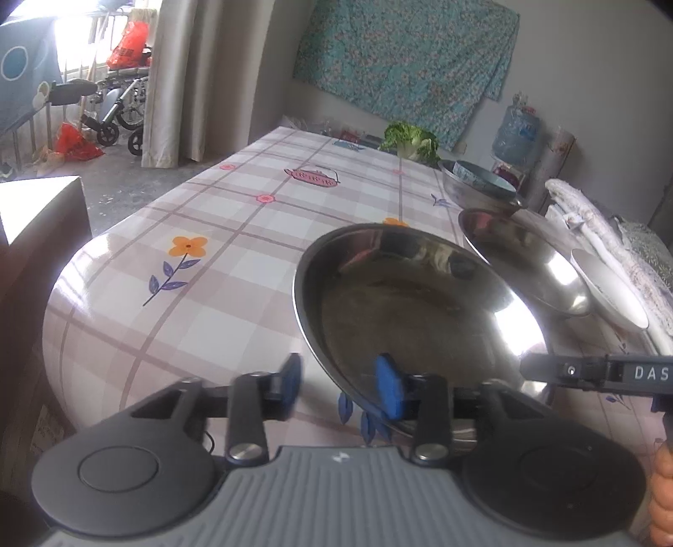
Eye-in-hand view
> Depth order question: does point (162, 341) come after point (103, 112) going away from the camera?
No
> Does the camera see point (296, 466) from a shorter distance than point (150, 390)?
Yes
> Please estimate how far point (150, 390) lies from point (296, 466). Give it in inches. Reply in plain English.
It's about 5.1 inches.
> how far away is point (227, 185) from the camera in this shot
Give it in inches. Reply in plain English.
Depth: 13.3 inches.
